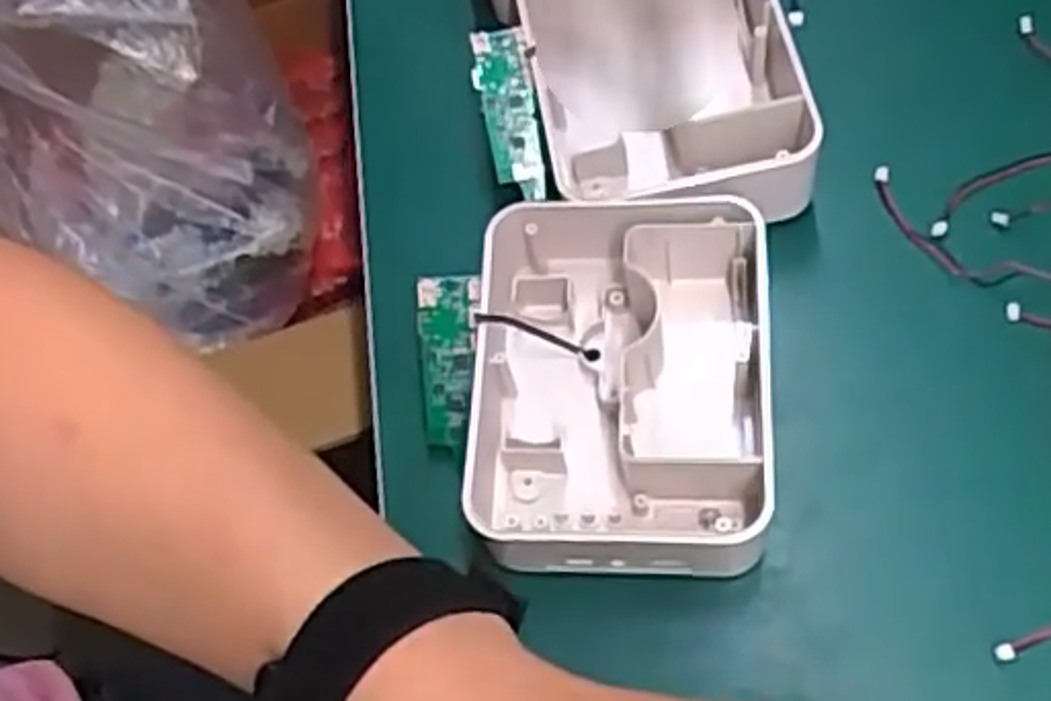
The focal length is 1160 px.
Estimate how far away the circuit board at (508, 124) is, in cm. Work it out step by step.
Edges: (491, 31), (528, 199)
Actual size ≈ 7.0 cm
Size in the image = √((528 - 491)² + (199 - 31)²) = 172 px
Distance from the camera = focal length · actual size / size in the image = 1160 · 7.0 / 172 = 47.2 cm
